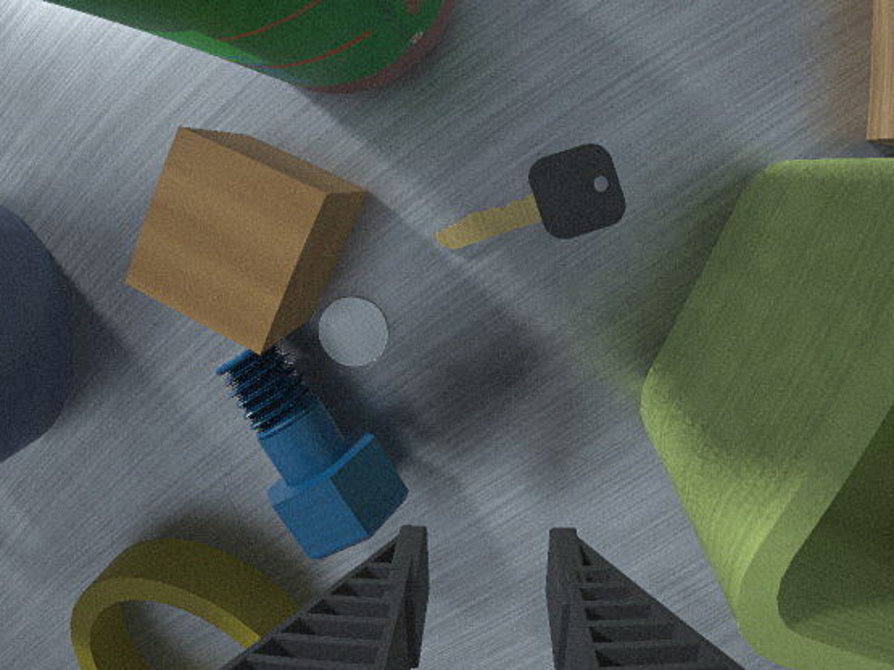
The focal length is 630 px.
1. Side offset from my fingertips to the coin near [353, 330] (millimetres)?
Left 35 millimetres.
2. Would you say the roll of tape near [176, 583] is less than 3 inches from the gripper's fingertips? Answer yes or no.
No.
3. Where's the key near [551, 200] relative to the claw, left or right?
Right.
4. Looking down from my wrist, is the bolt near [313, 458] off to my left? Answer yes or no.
Yes.
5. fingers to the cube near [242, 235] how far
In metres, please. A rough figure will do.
0.10 metres.
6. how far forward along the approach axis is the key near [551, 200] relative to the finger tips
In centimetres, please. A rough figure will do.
2 centimetres.
